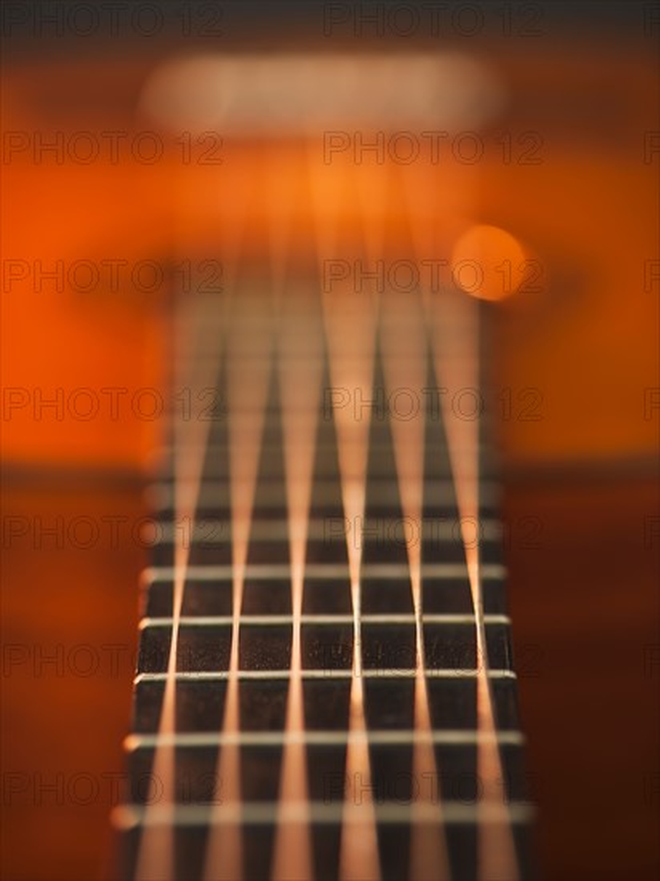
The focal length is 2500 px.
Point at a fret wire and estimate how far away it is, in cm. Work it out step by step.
Pixel: (313, 811)
Opposite edges: (114, 814), (534, 811)
Apparent span = sqrt((534 - 114)^2 + (814 - 811)^2) = 420 px
Physical span ≈ 4.8 cm
Distance = focal length * physical span / apparent span = 2500 * 4.8 / 420 = 28.6 cm
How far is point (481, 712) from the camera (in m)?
0.304
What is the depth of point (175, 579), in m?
0.339
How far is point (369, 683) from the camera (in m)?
0.311
